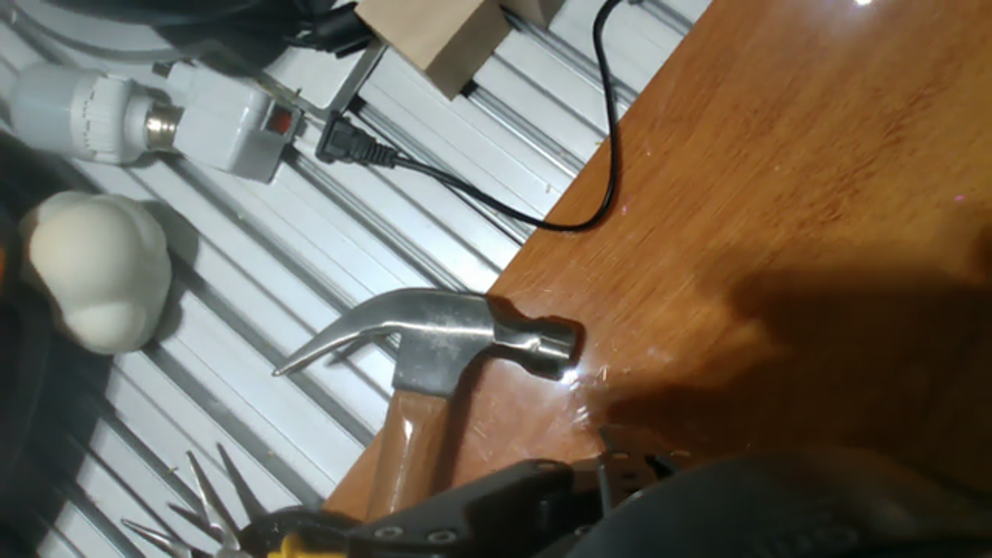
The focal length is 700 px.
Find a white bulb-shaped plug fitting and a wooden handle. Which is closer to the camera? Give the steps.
White bulb-shaped plug fitting: at (107, 115), depth: about 36.9 cm
Wooden handle: at (411, 448), depth: about 32.1 cm
Compare the depths: 32.1 < 36.9
Answer: wooden handle
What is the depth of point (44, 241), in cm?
33.8
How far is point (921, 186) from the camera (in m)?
0.335
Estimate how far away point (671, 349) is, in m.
0.348
